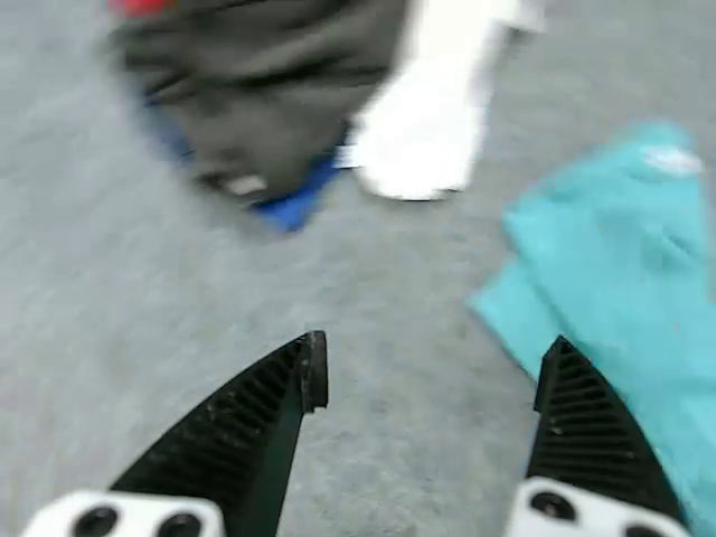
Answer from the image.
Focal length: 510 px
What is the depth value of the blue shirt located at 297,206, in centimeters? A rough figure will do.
30cm.
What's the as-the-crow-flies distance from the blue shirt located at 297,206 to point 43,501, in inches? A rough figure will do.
9in.
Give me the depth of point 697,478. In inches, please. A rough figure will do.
12in.
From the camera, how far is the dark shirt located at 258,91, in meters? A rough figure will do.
0.30m.
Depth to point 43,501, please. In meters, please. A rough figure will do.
0.29m.
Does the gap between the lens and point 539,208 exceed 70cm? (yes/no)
No.
